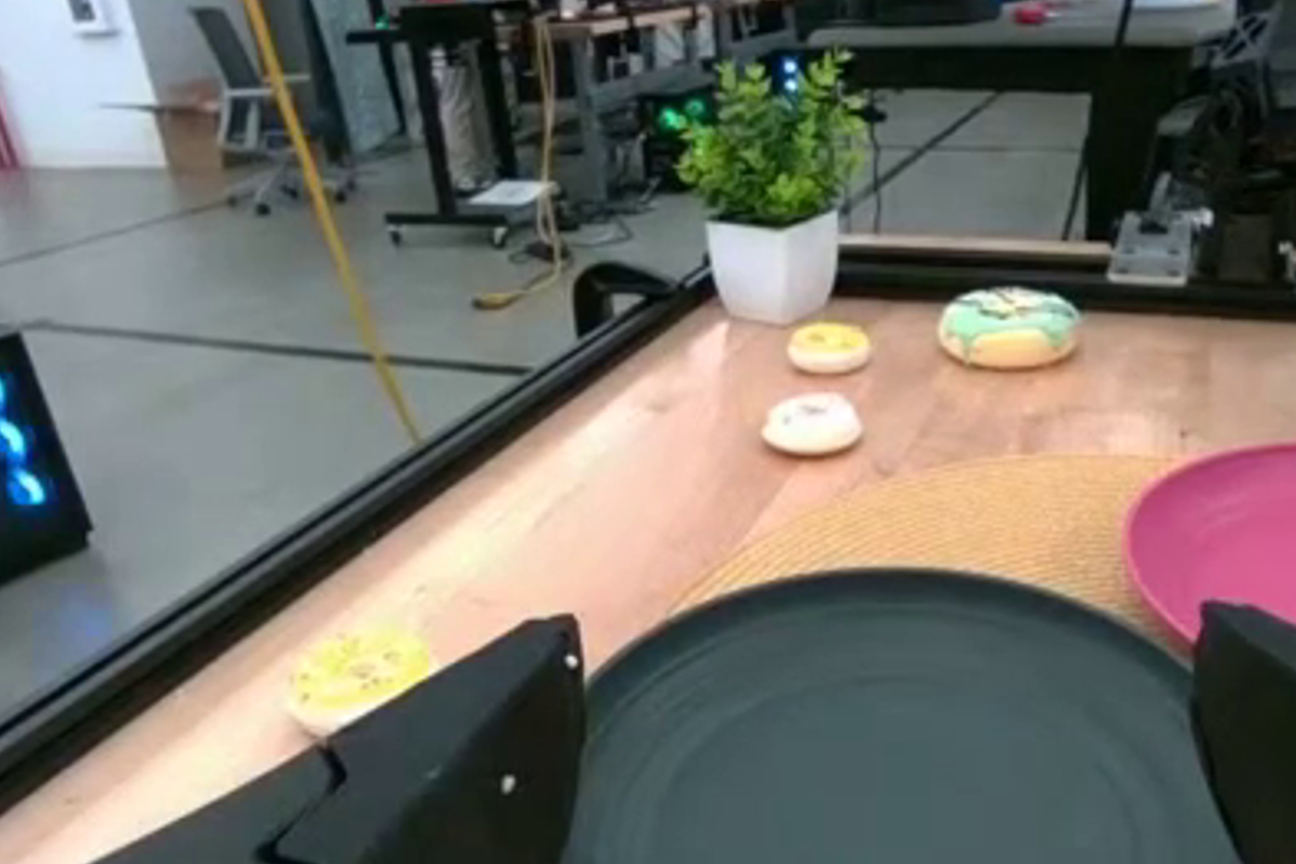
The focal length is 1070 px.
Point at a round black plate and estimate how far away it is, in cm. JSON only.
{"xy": [898, 845], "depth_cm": 28.7}
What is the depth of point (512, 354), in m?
3.307
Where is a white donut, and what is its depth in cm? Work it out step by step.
Position in the image: (812, 423)
Edge pixels: (766, 423), (859, 423)
Size in the image = 859 - 766 = 93 px
Physical size ≈ 4.7 cm
Depth = focal length * physical size / size in the image = 1070 * 4.7 / 93 = 54.1 cm
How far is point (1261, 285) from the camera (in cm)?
69.1
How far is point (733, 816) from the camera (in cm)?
29.9
